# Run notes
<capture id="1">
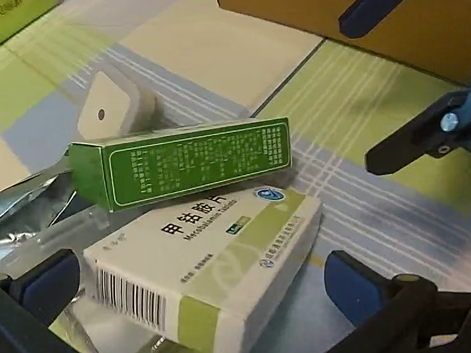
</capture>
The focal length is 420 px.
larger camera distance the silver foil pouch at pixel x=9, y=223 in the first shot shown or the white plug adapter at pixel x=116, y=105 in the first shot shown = white plug adapter
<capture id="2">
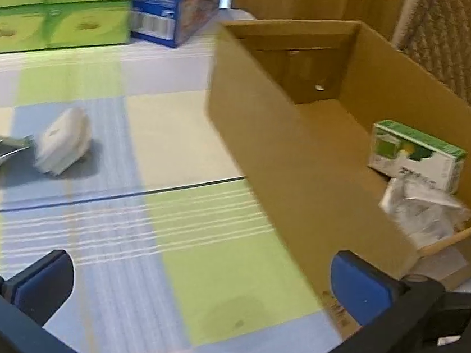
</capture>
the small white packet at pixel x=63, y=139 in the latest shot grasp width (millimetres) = 76
